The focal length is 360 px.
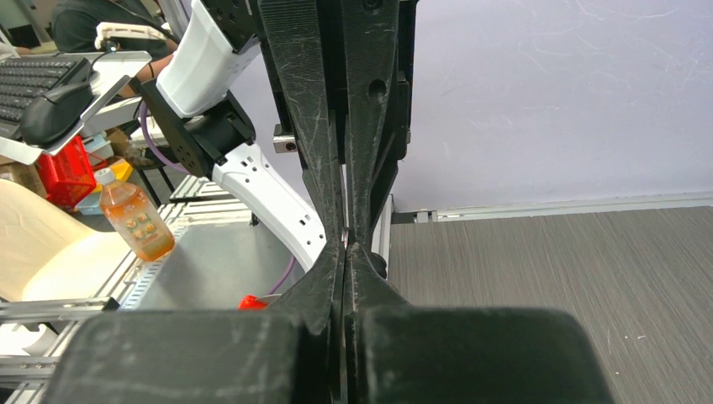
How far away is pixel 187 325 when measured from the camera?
3.4cm

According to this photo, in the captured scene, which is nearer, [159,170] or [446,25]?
[446,25]

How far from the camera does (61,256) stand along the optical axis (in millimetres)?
1299

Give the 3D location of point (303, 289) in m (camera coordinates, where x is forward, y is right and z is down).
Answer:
(0.093, -0.012, 0.021)

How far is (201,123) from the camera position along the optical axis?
0.44m

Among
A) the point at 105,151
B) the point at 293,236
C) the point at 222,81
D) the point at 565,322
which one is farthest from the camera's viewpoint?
the point at 105,151

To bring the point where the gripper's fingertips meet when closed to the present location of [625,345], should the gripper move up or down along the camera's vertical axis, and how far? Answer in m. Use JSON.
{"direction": "down", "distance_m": 0.159}

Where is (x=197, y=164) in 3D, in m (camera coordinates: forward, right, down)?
(0.441, -0.188, -0.051)

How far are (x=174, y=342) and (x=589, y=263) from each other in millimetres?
660

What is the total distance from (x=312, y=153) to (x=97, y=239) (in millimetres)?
1518

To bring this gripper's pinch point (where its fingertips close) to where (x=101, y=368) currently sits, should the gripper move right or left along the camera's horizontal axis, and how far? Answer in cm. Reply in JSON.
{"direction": "left", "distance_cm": 1.9}

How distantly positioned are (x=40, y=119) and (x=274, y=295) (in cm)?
40.0

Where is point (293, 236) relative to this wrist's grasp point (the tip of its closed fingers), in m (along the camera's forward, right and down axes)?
(0.303, -0.070, 0.019)

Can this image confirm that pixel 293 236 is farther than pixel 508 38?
No

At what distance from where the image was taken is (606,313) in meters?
0.49

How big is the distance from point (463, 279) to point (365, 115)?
1.624 feet

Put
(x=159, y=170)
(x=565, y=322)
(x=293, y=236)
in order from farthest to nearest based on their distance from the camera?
(x=159, y=170), (x=293, y=236), (x=565, y=322)

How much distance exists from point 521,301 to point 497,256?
0.09 m

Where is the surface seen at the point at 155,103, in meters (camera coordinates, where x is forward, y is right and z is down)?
(0.409, -0.222, -0.117)

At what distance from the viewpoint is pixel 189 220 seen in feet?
2.77

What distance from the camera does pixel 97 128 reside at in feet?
1.87

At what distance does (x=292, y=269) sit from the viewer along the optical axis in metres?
0.67

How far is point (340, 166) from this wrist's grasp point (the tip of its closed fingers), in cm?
3.5

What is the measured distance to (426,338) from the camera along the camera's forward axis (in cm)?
3.3

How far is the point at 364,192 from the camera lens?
150mm

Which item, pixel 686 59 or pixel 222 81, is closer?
pixel 222 81

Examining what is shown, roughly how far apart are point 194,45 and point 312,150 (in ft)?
0.81
